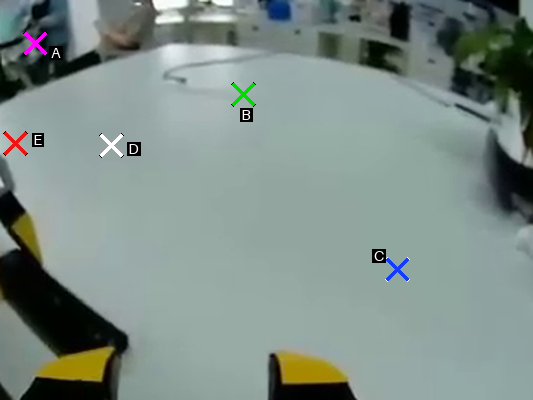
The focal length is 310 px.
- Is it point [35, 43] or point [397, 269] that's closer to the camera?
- point [397, 269]
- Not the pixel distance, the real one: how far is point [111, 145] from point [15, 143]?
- 20.3 cm
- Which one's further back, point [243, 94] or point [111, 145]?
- point [243, 94]
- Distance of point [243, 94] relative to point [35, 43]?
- 223.6 cm
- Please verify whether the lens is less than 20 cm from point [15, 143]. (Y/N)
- N
